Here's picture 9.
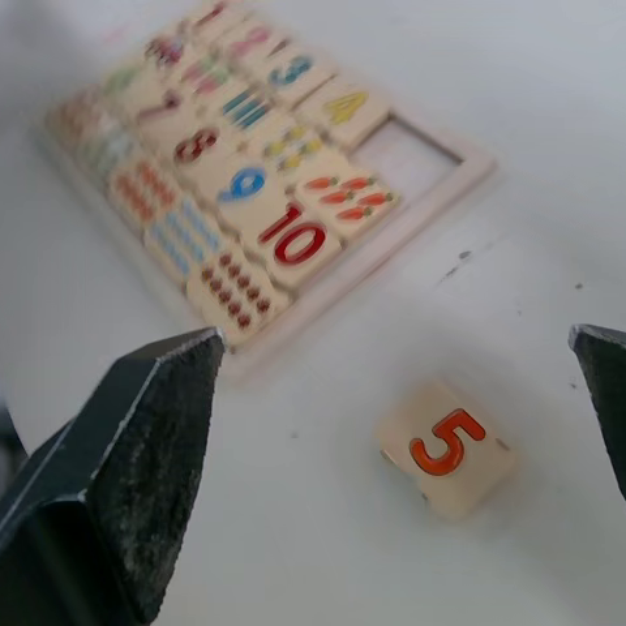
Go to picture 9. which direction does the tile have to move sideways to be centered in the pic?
left
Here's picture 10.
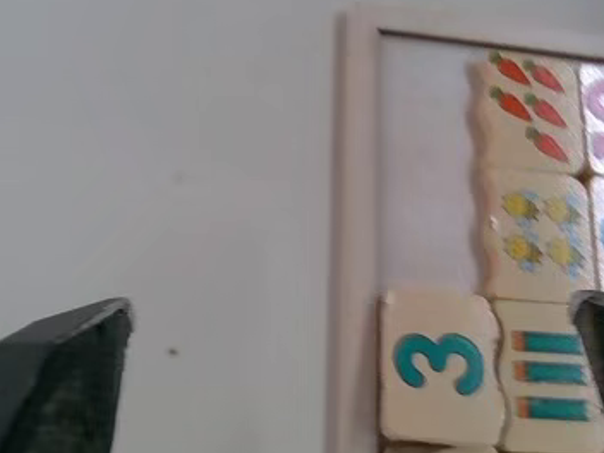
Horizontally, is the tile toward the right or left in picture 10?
right
